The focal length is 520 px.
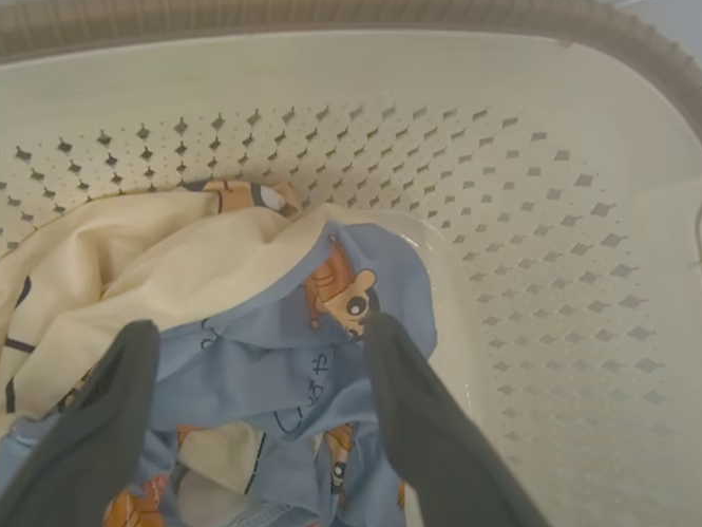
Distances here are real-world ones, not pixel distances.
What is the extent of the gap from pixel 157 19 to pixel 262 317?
0.11m

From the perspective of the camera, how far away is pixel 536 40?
0.16 m

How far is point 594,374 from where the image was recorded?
22.0cm

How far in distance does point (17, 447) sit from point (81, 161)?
0.09 meters

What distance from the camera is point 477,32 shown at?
6.16 inches

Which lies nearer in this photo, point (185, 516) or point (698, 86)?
point (698, 86)

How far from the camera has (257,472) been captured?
21.7cm

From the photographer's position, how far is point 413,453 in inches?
3.21

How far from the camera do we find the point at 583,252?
0.21m

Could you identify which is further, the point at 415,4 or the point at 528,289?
the point at 528,289

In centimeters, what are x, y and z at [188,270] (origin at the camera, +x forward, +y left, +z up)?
(19.0, 6.0, -0.3)

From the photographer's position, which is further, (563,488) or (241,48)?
(563,488)

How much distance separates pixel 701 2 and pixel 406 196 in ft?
0.43

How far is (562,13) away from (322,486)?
0.20m

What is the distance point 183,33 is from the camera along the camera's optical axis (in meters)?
0.13

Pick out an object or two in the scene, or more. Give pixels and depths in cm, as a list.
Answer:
- blue fabric (278,377): 20.2 cm
- basket wall (235,79): 15.0 cm
- cream cloth (130,270): 19.2 cm

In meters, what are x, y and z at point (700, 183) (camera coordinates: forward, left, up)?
(0.174, -0.107, 0.025)

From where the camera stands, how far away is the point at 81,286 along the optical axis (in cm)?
18.9
